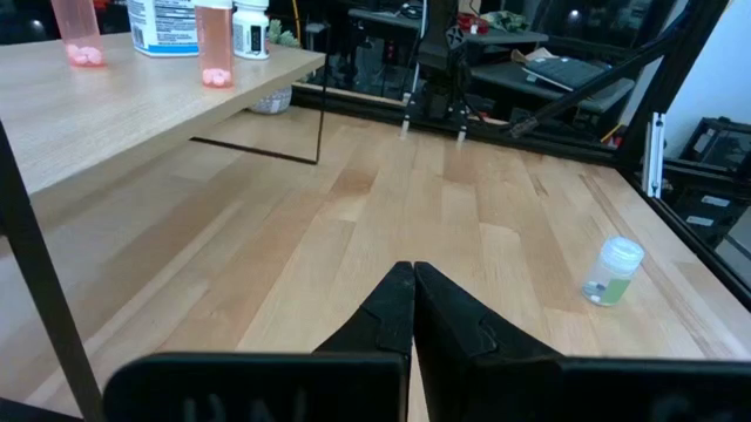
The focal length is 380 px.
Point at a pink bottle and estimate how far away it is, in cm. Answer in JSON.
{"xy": [215, 69], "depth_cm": 29.4}
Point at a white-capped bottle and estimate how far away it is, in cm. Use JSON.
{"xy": [249, 18], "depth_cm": 38.4}
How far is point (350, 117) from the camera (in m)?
0.774
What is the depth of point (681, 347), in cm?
35.2
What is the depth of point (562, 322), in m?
0.358
